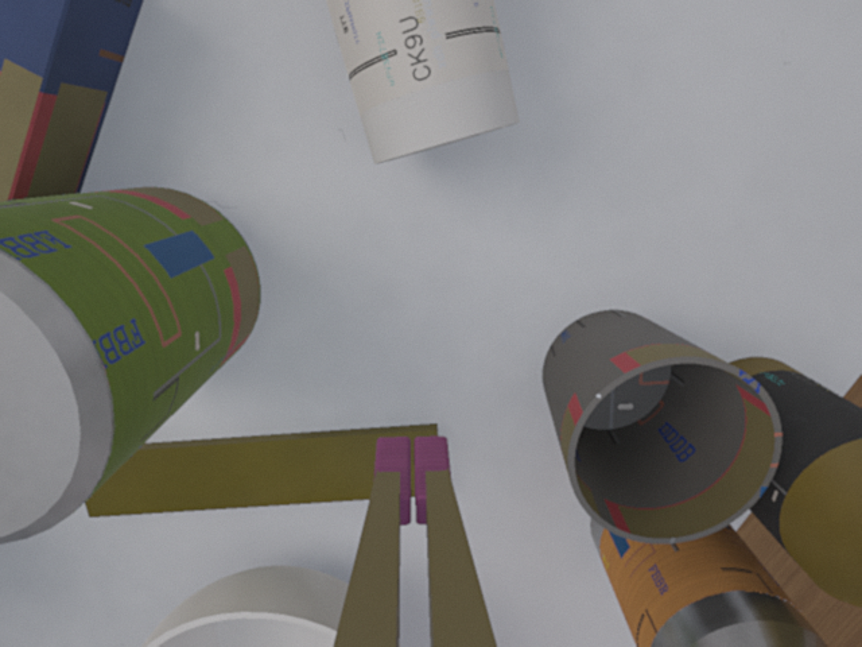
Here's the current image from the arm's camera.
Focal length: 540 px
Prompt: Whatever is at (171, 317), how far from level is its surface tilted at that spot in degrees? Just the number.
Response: 90

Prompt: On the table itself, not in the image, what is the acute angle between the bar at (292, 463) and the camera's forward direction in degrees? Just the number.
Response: 84

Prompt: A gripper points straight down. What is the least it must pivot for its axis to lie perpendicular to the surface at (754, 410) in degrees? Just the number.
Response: 86

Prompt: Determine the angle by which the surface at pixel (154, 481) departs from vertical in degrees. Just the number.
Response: 90

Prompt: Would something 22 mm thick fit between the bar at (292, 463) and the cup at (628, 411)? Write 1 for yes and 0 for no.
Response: 1

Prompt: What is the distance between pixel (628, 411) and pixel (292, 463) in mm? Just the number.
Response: 143

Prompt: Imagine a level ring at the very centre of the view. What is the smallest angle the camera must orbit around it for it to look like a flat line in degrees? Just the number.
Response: 73

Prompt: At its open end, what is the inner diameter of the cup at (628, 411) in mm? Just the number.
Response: 59

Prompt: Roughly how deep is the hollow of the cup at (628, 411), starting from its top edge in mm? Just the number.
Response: 63

